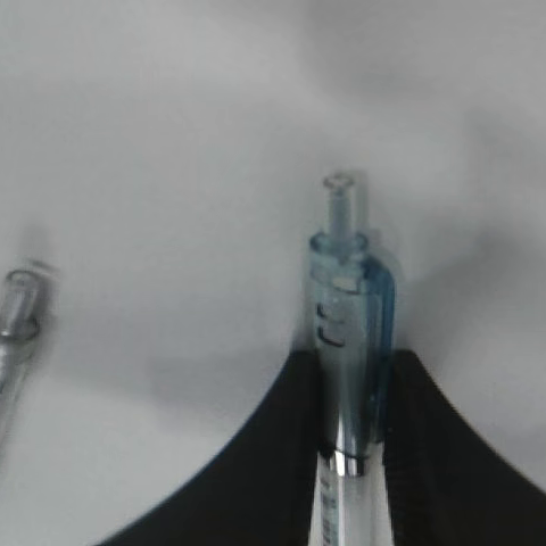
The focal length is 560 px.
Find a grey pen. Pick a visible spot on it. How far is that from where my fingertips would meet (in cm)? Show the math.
Where the fingertips would meet: at (348, 368), depth ≈ 12.1 cm
Grey pen: at (353, 284), depth ≈ 10.2 cm
Ahead = object depth - fingertip depth = 10.2 - 12.1 = -1.9 cm
Right of the fingertips ≈ 0.1 cm
Down from the fingertips ≈ -1.9 cm
Total distance = √(ahead² + right² + down²) = √((-1.9)² + 0.1² + (-1.9)²) = 2.7 cm
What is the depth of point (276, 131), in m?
0.097
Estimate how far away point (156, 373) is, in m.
0.119
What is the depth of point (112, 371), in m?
0.119
